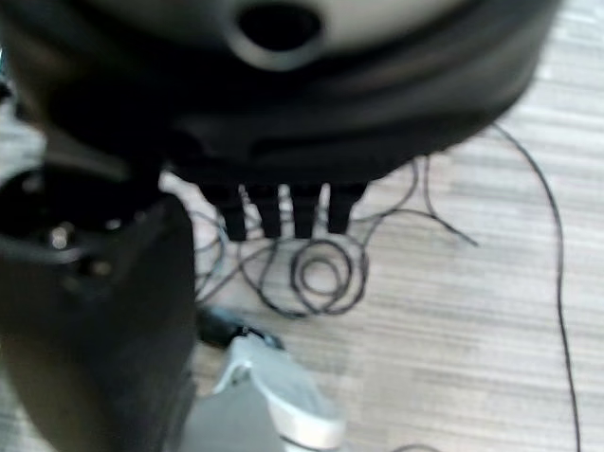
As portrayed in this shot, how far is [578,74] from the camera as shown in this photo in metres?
0.641

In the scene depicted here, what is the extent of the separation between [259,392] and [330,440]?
0.073 metres

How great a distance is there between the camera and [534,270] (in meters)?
0.512

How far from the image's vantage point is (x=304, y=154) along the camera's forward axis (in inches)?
2.27

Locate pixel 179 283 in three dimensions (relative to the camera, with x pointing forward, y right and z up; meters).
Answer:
(0.083, -0.036, -0.017)

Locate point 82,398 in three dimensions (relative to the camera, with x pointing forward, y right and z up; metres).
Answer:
(0.068, -0.055, -0.043)

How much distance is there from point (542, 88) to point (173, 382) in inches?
34.34

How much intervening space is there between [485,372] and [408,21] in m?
0.583

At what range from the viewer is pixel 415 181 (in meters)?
0.577

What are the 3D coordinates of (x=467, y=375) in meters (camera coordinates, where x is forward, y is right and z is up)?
(0.463, 0.279, -0.252)

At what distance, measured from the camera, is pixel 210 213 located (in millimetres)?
565

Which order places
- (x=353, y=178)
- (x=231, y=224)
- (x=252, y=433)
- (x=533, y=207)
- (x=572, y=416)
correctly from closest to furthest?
1. (x=353, y=178)
2. (x=231, y=224)
3. (x=252, y=433)
4. (x=572, y=416)
5. (x=533, y=207)

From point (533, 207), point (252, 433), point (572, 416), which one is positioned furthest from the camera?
point (533, 207)

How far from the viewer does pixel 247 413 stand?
189 millimetres

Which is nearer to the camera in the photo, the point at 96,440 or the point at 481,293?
the point at 96,440

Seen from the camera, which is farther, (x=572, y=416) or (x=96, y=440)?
(x=572, y=416)

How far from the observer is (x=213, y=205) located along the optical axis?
10.8 centimetres

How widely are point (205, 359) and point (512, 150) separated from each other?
0.731 meters

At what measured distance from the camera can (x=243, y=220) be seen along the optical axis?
0.124m

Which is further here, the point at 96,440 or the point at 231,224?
the point at 231,224

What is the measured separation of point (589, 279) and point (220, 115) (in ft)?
2.334

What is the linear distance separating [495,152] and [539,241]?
198mm

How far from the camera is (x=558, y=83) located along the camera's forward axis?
25.04 inches
